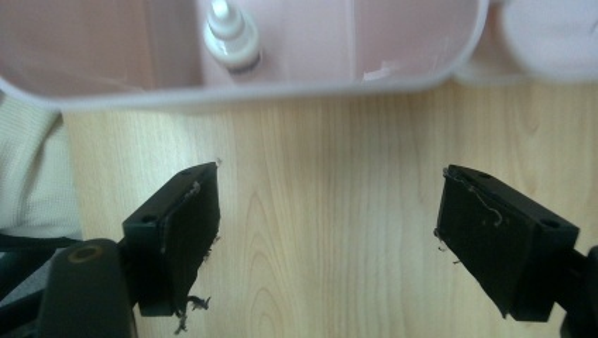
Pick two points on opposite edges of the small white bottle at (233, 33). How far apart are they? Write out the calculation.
Physical size ≈ 2.7 cm
Edge pixels: (213, 54), (250, 17)
Apparent size = √((250 − 213)² + (54 − 17)²) = 52 px
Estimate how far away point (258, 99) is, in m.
0.219
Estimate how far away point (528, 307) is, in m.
0.071
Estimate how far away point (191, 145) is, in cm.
21.9
